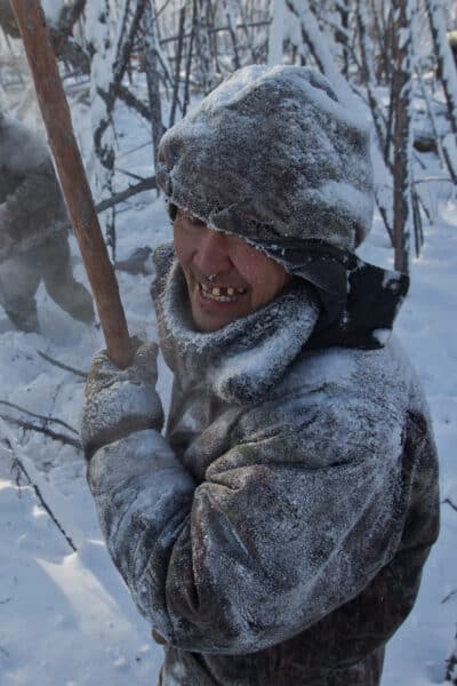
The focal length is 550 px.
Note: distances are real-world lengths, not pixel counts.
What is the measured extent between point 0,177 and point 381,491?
3.88 m

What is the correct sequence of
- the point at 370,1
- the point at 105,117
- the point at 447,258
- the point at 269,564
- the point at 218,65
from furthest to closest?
1. the point at 218,65
2. the point at 370,1
3. the point at 447,258
4. the point at 105,117
5. the point at 269,564

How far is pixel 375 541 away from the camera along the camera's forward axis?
3.02ft

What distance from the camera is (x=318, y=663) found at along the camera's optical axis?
1121 millimetres

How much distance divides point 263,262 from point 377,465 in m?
0.40

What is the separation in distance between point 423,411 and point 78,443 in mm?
2456

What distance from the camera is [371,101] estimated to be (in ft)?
15.5

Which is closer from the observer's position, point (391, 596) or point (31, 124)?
point (391, 596)

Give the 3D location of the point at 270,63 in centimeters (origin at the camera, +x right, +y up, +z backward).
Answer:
(26, 175, -344)

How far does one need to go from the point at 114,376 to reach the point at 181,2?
5314 millimetres

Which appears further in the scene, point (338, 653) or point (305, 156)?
point (338, 653)

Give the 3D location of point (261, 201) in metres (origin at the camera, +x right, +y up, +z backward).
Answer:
(0.05, 0.24, -0.92)

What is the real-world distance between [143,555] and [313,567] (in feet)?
1.07

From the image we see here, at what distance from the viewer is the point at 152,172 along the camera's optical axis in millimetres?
7266

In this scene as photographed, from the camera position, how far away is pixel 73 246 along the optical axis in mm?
5746

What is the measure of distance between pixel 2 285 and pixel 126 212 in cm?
234

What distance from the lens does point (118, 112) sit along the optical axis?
990cm

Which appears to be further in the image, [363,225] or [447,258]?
[447,258]

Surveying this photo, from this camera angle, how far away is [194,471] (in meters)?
1.13

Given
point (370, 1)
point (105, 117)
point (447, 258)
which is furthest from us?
point (370, 1)

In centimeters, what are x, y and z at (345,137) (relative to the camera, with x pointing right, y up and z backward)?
(21, 36, -96)

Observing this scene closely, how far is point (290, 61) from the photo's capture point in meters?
7.23

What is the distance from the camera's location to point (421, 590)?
7.63ft
